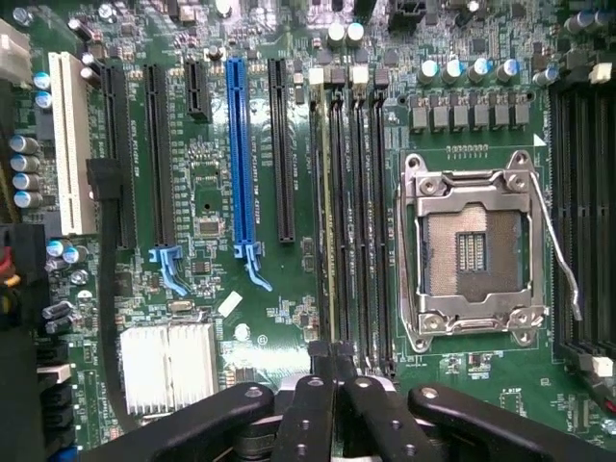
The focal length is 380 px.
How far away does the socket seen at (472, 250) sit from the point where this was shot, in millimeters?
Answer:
196
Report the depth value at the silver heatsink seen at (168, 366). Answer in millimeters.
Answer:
187
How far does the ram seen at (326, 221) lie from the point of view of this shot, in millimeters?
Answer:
195
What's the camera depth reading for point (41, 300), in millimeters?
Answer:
189
